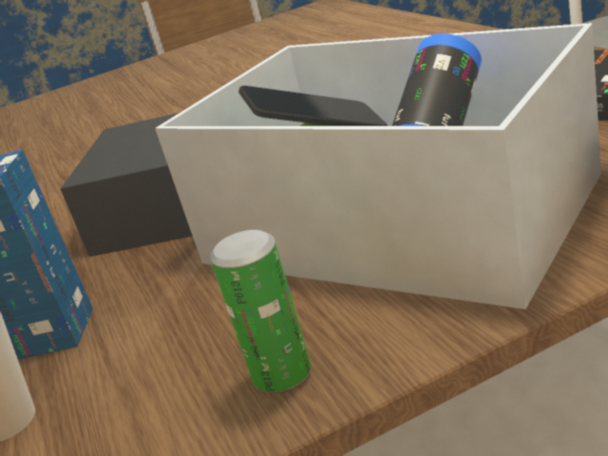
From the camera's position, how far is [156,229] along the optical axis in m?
0.935

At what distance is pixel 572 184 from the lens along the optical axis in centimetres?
74.2

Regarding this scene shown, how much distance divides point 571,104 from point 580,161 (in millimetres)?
70

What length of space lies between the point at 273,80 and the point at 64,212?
1.301 feet

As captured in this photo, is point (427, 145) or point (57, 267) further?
point (57, 267)

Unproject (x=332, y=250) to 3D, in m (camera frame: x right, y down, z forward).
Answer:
(0.028, 0.022, 0.745)

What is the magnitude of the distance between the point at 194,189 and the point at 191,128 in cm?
7.6

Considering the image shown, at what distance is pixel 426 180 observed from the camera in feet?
2.102

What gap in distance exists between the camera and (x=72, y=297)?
0.787 m

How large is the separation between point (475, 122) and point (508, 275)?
285 mm

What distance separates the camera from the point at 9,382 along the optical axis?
0.653 metres

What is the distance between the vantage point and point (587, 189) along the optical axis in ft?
2.594

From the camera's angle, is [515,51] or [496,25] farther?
[496,25]

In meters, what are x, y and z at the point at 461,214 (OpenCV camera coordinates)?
(0.134, -0.012, 0.639)

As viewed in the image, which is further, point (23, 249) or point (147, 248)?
point (147, 248)

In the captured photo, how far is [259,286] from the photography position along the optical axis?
0.581 metres

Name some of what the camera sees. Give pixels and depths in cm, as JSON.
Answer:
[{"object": "phone", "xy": [308, 107], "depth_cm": 81.1}, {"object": "box", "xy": [125, 191], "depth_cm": 91.2}]

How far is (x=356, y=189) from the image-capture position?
0.687 meters
